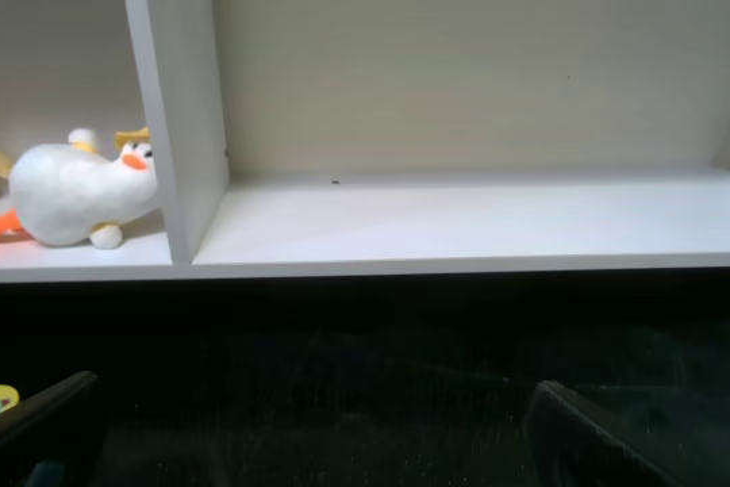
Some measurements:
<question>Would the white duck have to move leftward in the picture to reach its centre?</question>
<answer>no</answer>
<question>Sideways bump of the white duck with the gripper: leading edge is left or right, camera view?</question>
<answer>left</answer>
